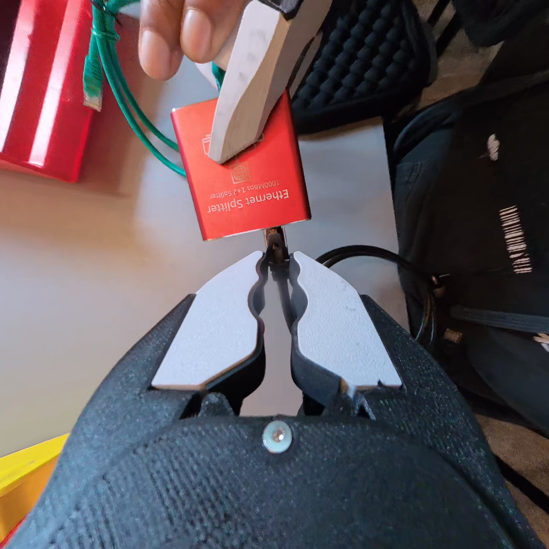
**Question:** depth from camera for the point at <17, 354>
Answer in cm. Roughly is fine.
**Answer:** 25

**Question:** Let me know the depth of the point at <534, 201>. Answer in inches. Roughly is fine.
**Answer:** 6

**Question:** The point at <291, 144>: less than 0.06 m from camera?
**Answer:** No.

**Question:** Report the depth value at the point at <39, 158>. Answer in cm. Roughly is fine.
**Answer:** 20

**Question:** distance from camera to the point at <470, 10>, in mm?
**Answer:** 118

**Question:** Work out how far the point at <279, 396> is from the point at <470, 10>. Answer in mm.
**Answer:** 297

